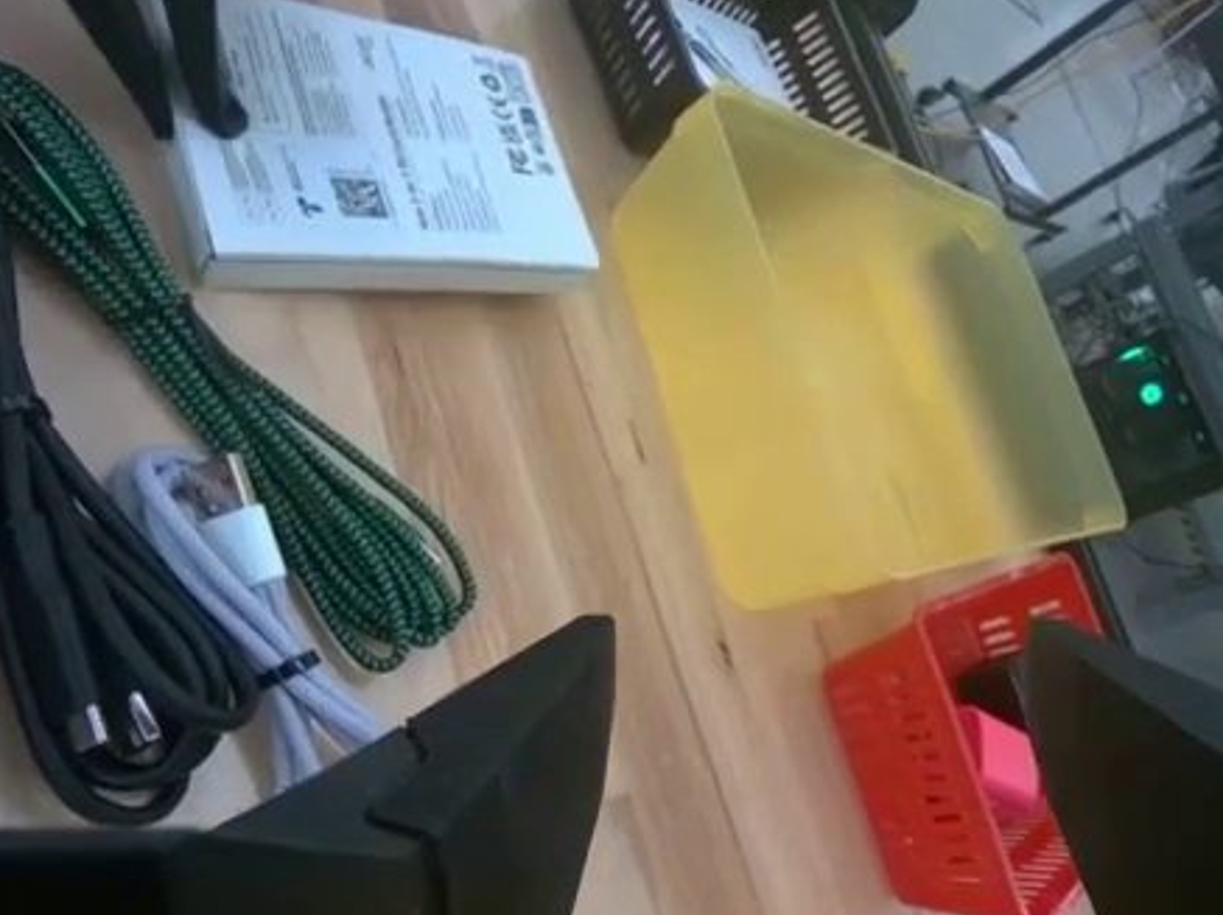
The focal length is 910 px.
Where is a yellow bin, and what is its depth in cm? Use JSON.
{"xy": [885, 435], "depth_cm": 45.2}
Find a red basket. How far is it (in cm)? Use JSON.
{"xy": [978, 863], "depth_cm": 29.9}
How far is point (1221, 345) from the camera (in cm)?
264.6
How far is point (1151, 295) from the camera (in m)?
2.781
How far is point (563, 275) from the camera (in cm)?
30.4
